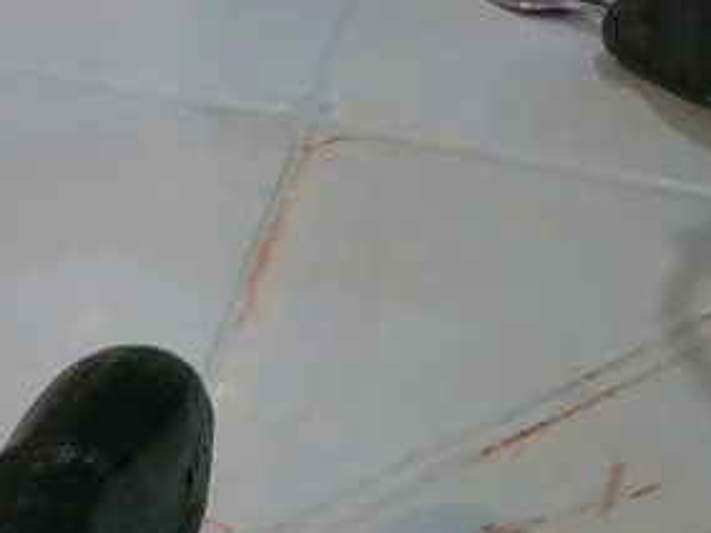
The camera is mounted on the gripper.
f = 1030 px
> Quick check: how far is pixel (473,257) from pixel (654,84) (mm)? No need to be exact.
~81 millimetres.
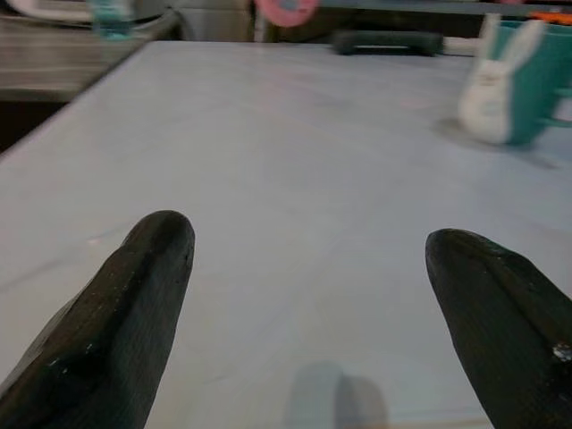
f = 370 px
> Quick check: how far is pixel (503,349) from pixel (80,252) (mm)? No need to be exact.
~187 millimetres.
